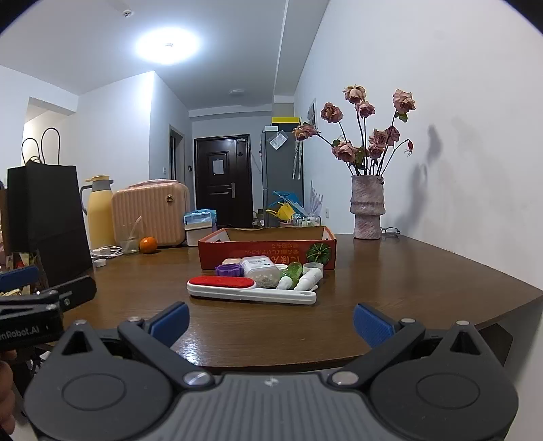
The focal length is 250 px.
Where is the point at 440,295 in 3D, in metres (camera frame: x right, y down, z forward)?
(0.308, 0.093, 0.383)

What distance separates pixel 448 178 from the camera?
25.74 inches

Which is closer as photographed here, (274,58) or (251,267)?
(251,267)

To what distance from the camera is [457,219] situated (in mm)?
631

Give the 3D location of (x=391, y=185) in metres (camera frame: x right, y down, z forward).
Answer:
(0.547, -0.278, 1.056)

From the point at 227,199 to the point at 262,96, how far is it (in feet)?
7.20

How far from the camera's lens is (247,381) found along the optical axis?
55mm

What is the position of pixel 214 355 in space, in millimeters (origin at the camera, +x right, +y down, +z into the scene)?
(-69, 129, 271)

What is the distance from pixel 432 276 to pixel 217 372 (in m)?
0.48

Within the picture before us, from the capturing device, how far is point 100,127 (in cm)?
258.5

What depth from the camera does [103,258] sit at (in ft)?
2.23

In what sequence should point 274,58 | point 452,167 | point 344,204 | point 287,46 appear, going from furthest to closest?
point 274,58 → point 287,46 → point 344,204 → point 452,167

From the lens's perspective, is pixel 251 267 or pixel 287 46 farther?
pixel 287 46

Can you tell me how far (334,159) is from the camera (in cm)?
193.4

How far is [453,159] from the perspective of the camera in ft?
1.99

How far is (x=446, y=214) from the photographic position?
2.247 ft

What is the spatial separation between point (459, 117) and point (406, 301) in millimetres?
607

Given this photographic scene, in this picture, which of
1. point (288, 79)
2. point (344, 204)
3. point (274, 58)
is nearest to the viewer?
point (344, 204)

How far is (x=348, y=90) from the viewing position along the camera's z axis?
2.303 feet

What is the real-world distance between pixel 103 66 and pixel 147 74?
2.231 ft

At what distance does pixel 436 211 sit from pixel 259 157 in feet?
15.15

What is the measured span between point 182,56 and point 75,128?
1889 millimetres

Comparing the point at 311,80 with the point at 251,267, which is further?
the point at 311,80
